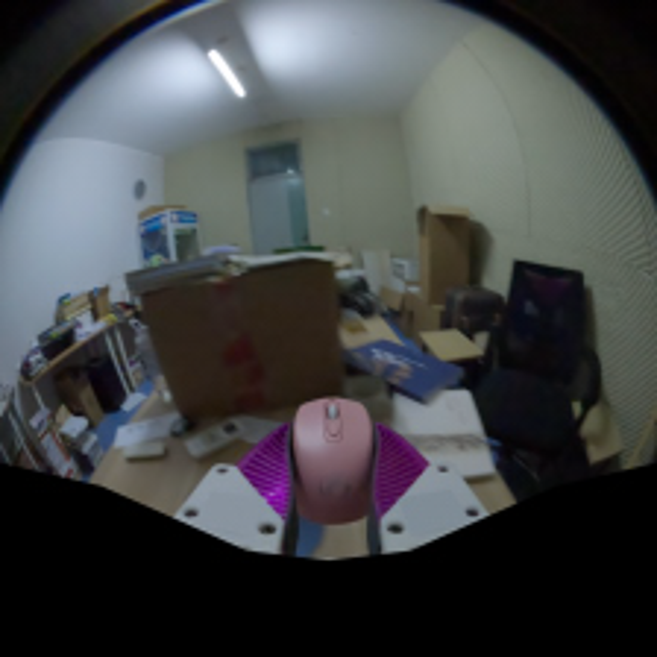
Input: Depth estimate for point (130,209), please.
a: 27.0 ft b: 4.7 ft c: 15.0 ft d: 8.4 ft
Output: d
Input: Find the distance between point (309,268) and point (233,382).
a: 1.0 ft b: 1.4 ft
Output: a
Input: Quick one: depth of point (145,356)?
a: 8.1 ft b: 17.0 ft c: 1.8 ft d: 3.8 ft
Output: c
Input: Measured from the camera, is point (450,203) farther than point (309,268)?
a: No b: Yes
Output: b
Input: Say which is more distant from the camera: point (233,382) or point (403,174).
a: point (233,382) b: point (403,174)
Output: b
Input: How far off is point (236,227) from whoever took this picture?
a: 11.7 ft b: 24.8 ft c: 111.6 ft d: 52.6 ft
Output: a
